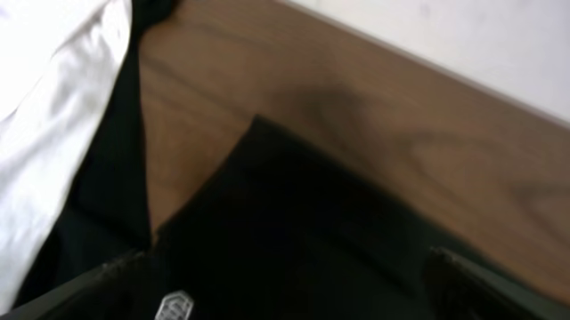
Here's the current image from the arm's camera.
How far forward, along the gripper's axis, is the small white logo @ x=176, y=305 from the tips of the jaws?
35 mm.

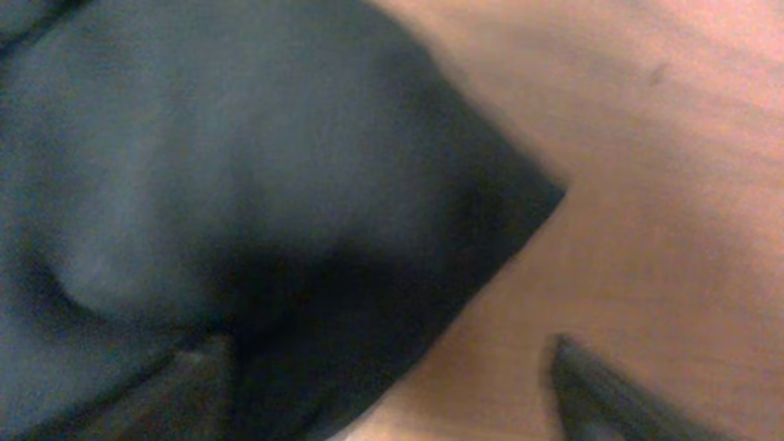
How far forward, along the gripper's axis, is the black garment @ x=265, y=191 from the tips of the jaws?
48 mm.

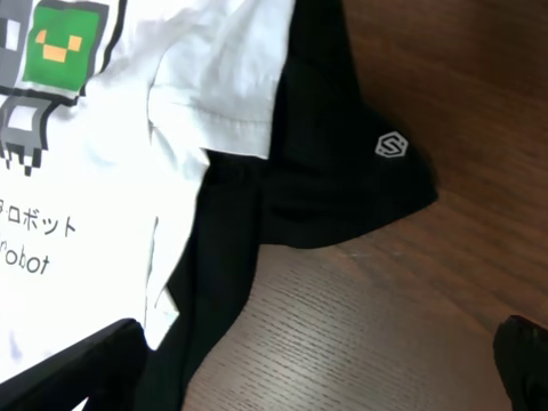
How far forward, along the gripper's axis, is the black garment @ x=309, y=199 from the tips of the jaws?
128 mm.

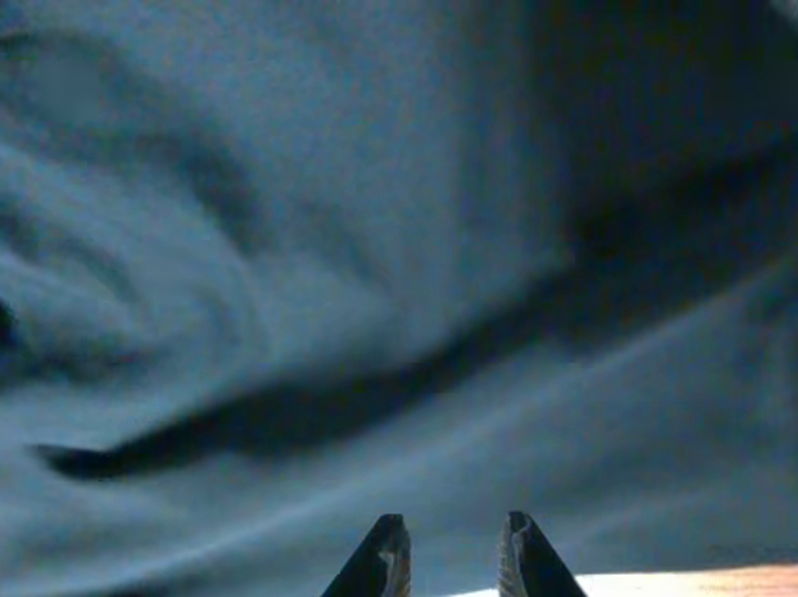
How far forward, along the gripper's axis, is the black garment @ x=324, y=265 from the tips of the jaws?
85 mm.

